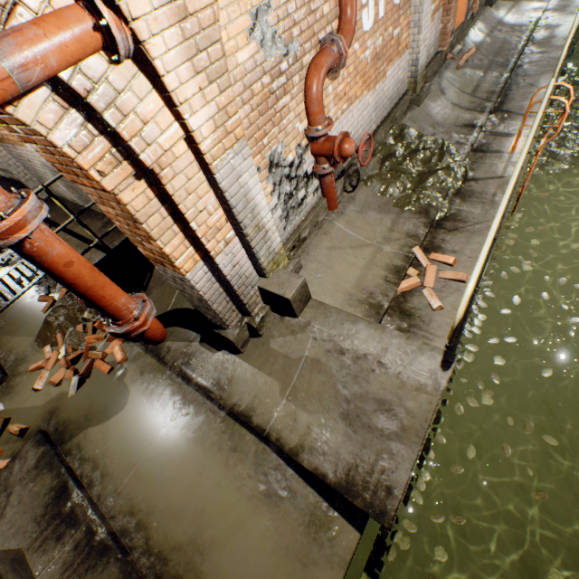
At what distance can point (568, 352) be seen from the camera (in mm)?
7477

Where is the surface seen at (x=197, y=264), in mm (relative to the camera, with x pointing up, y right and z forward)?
(251, -926, 2920)

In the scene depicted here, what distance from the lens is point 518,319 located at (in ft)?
26.3

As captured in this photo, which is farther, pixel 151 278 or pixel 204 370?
pixel 151 278

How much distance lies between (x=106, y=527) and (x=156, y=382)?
5.35 feet

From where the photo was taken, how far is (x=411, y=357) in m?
3.01

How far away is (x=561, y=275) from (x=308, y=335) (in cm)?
938

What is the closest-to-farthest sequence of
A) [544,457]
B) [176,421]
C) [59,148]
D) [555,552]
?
[59,148], [176,421], [555,552], [544,457]

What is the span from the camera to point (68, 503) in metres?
3.37

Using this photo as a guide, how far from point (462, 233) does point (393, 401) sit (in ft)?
8.74

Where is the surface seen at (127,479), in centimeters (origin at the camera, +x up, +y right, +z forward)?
(-229, -196, 349)

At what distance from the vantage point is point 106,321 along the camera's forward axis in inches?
89.4

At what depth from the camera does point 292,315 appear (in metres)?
3.67

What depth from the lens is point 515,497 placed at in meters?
6.05

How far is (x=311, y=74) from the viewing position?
3.15 meters

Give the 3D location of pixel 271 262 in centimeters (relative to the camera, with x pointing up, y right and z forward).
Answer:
(33, -22, 353)

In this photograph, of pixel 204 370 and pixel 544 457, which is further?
pixel 544 457

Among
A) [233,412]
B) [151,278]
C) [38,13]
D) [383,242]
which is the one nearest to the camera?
[38,13]

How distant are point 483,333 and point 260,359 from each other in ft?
22.7

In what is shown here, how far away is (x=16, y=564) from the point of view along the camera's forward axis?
9.64 ft

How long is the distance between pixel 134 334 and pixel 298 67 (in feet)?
10.3

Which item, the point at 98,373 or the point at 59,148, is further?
the point at 98,373

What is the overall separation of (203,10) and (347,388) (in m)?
3.39
